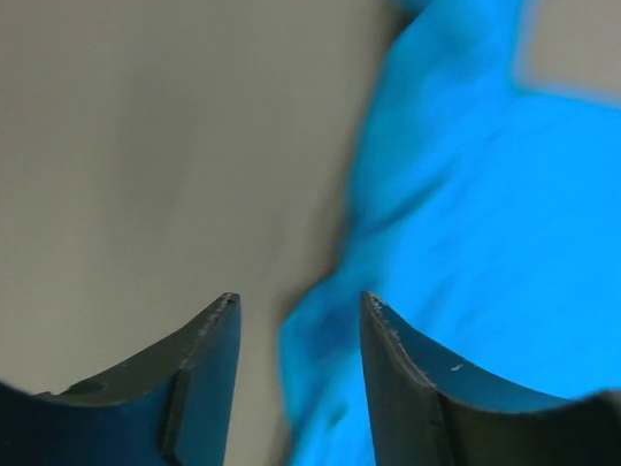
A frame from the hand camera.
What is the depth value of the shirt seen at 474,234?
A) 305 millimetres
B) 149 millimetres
A
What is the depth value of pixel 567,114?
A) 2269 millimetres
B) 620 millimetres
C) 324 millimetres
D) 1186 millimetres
C
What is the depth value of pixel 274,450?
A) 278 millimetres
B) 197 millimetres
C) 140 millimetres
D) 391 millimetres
A
